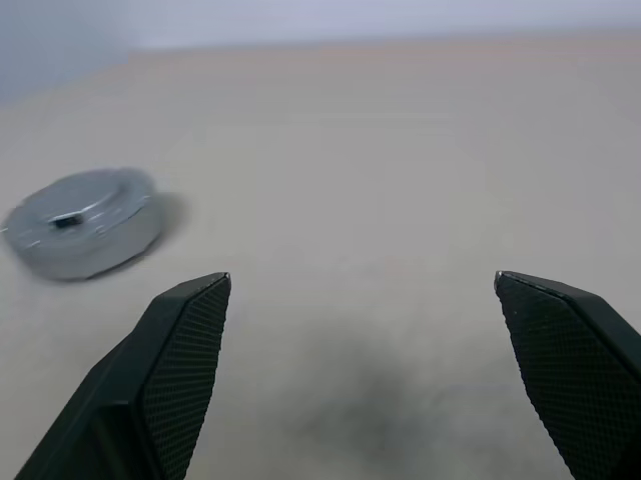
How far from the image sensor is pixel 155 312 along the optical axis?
7.4cm

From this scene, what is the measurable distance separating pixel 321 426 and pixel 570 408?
94 mm

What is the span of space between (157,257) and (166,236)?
0.79 inches

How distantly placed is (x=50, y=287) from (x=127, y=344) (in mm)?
194

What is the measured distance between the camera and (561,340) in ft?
0.248

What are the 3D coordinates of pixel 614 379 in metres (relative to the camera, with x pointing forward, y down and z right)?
(0.062, 0.022, 0.048)

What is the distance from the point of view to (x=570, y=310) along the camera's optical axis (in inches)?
2.88

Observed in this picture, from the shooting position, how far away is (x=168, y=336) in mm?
68

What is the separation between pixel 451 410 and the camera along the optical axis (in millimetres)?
143

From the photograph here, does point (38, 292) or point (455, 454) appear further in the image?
point (38, 292)

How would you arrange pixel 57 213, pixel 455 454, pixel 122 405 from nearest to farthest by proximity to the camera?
1. pixel 122 405
2. pixel 455 454
3. pixel 57 213

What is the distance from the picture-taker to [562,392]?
0.247ft

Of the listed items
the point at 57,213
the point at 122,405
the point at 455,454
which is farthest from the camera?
the point at 57,213

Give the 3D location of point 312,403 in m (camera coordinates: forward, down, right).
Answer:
(0.153, 0.064, -0.002)

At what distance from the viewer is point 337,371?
6.39 inches

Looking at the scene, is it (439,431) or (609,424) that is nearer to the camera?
(609,424)

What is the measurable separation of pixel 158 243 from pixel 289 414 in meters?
0.143

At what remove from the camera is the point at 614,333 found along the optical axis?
0.066 metres

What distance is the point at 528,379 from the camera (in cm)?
8.8

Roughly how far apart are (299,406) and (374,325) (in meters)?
0.048

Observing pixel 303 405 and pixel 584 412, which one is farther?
pixel 303 405

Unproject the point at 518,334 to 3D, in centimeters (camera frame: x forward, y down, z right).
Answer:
(9.2, 2.2, 4.7)

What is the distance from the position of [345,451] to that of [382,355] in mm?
41
